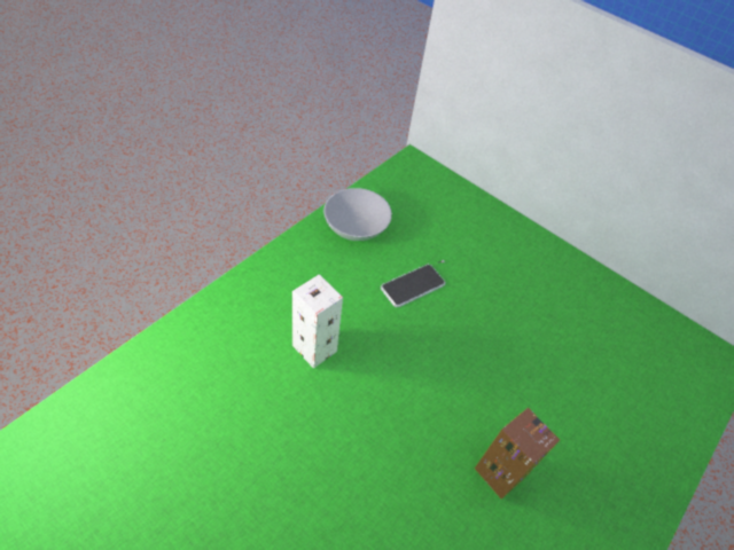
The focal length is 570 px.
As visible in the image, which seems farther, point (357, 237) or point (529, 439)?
point (357, 237)

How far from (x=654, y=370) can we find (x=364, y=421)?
2.277ft

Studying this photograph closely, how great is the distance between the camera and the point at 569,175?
143.7 centimetres

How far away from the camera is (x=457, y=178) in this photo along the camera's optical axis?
167.5 cm

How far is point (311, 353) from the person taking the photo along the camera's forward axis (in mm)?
1208

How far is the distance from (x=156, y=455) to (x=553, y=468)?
2.573 feet

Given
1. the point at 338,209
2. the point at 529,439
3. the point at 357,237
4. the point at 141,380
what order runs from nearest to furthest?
the point at 529,439
the point at 141,380
the point at 357,237
the point at 338,209

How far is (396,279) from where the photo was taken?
4.622 feet

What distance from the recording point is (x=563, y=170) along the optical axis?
1439 mm

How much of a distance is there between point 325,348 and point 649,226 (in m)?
0.83

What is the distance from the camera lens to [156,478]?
106.8cm

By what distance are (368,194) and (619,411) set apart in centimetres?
80.1

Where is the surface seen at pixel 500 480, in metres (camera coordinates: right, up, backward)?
(0.251, -0.387, -1.075)

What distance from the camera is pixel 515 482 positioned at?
3.393 ft

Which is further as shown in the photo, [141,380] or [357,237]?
[357,237]

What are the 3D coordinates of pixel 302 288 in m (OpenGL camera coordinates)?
(-0.127, -0.026, -1.117)

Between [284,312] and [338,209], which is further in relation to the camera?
[338,209]

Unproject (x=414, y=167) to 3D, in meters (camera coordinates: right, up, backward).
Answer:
(0.140, 0.316, -1.685)

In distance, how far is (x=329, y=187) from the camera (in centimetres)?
281.8

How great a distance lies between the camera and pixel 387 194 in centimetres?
160.4

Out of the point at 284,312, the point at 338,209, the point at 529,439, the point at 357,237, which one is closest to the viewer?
the point at 529,439

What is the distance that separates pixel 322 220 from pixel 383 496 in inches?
28.59

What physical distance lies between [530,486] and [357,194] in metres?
0.83
